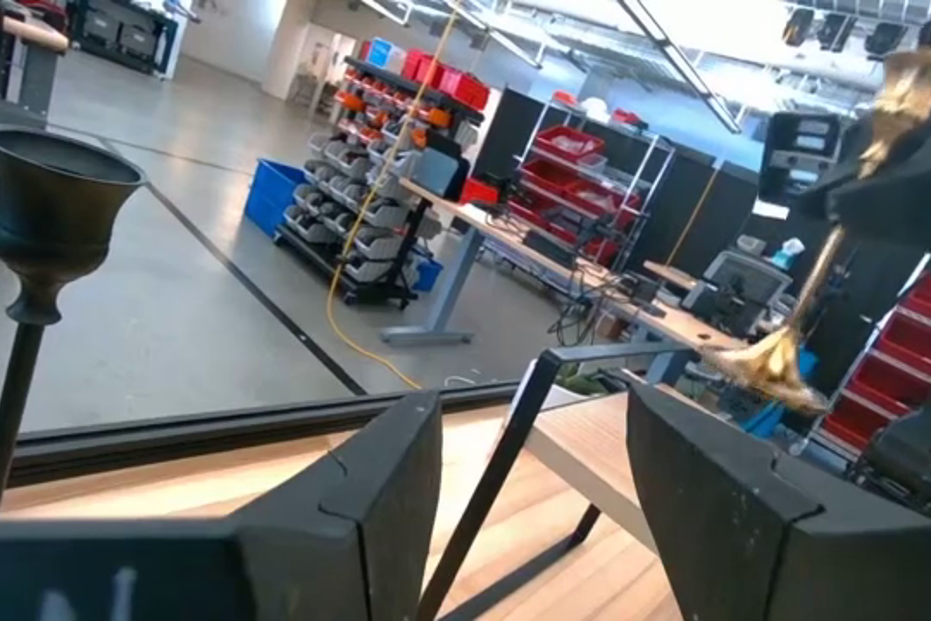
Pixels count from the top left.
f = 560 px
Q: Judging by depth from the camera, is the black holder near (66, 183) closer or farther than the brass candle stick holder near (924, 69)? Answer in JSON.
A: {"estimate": "closer"}
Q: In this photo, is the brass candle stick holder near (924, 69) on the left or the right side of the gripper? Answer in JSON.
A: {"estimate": "right"}
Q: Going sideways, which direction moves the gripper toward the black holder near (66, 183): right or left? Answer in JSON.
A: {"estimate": "left"}
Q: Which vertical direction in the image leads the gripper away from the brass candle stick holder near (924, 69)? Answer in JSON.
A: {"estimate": "down"}
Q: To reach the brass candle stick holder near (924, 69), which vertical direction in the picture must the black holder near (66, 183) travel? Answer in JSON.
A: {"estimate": "up"}
